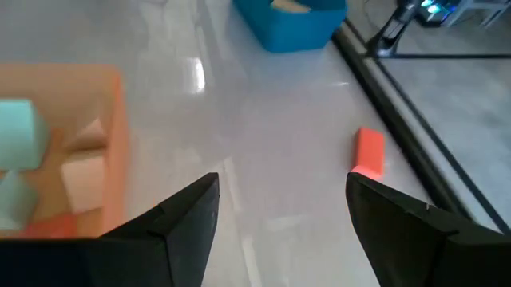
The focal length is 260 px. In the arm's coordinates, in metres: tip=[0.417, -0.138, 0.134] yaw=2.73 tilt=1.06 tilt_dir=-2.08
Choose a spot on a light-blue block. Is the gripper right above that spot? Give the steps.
Light-blue block: at (24, 127)
Where the gripper would land: (239, 268)
Error right in the image ~ -0.189 m
Error up in the image ~ 0.090 m
Image right, in the arm's axes = (cos(yaw), sin(yaw)) = (cos(2.73), sin(2.73)) = (-0.916, 0.400)
Image up, in the arm's axes = (-sin(yaw), cos(yaw)) = (-0.400, -0.916)
Move = error right * image right + error up * image up = -0.189 * (-0.916, 0.400) + 0.090 * (-0.400, -0.916) = (0.137, -0.158) m
New position = tip + move = (0.417, -0.138) + (0.137, -0.158) = (0.554, -0.296) m
Distance to move = sqrt(0.137**2 + (-0.158)**2) = 0.209 m
Lined up (within 0.02 m)? 0.209 >= 0.02, so no
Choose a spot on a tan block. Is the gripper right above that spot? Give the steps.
Tan block: at (82, 171)
Where the gripper would land: (239, 268)
Error right in the image ~ -0.131 m
Error up in the image ~ 0.056 m
Image right, in the arm's axes = (cos(yaw), sin(yaw)) = (cos(2.73), sin(2.73)) = (-0.916, 0.400)
Image up, in the arm's axes = (-sin(yaw), cos(yaw)) = (-0.400, -0.916)
Move = error right * image right + error up * image up = -0.131 * (-0.916, 0.400) + 0.056 * (-0.400, -0.916) = (0.098, -0.104) m
New position = tip + move = (0.417, -0.138) + (0.098, -0.104) = (0.515, -0.242) m
Distance to move = sqrt(0.098**2 + (-0.104)**2) = 0.143 m
Lined up (within 0.02 m)? 0.143 >= 0.02, so no
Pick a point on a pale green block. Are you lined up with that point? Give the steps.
Pale green block: at (18, 194)
Where the gripper would land: (239, 268)
Error right in the image ~ -0.166 m
Error up in the image ~ 0.033 m
Image right, in the arm's axes = (cos(yaw), sin(yaw)) = (cos(2.73), sin(2.73)) = (-0.916, 0.400)
Image up, in the arm's axes = (-sin(yaw), cos(yaw)) = (-0.400, -0.916)
Move = error right * image right + error up * image up = -0.166 * (-0.916, 0.400) + 0.033 * (-0.400, -0.916) = (0.139, -0.097) m
New position = tip + move = (0.417, -0.138) + (0.139, -0.097) = (0.556, -0.235) m
Distance to move = sqrt(0.139**2 + (-0.097)**2) = 0.169 m
Lined up (within 0.02 m)? 0.169 >= 0.02, so no
